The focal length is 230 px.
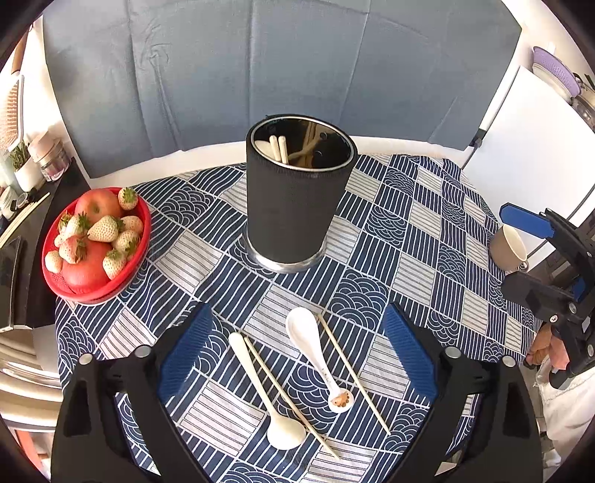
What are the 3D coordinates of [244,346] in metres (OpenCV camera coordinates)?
(-0.058, 0.118, 0.234)

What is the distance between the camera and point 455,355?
64mm

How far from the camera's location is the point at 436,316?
0.288m

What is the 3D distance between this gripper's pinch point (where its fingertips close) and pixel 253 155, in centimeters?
12.4

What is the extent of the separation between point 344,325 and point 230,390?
157 mm

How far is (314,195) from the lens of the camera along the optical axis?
19.4 centimetres

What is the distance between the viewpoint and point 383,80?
0.375m

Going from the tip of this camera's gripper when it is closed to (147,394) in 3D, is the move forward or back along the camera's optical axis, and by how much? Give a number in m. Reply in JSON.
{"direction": "back", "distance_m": 0.083}

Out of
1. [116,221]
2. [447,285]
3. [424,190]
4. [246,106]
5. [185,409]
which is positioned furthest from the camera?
[424,190]

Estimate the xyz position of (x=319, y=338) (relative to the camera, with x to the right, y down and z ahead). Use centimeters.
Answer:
(2.6, 11.1, 24.5)

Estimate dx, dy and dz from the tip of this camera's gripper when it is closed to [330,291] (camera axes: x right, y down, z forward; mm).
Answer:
(44, 30, 162)

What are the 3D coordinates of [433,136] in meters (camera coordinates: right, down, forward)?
(0.420, -0.323, 0.561)

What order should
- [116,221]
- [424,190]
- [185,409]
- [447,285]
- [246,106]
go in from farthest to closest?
[424,190], [246,106], [447,285], [116,221], [185,409]

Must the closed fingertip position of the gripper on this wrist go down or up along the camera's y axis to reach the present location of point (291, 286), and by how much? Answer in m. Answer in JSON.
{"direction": "down", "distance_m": 0.022}

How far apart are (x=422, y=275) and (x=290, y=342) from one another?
0.760ft

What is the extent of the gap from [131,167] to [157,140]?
8.9 centimetres

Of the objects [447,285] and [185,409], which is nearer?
[185,409]

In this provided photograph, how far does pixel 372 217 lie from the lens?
1.234 feet

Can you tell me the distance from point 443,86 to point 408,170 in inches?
10.91

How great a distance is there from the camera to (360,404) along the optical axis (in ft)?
0.700

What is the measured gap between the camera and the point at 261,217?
23.5cm

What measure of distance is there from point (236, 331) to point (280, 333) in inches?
2.01

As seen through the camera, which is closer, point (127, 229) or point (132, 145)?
point (127, 229)

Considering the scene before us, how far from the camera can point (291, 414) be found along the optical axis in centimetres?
20.1

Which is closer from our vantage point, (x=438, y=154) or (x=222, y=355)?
(x=222, y=355)

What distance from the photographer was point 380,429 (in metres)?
0.194

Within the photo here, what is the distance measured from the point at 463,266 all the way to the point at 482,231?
6.20 inches
